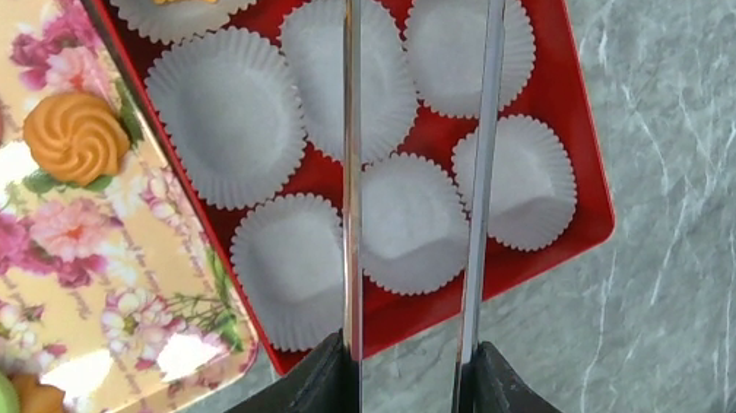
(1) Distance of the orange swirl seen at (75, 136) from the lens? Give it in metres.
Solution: 0.256 m
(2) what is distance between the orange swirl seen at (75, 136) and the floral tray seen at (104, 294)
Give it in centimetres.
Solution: 7.9 cm
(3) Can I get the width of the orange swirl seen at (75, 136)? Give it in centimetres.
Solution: 4.0 cm
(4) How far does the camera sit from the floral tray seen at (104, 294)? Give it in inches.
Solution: 11.3 in
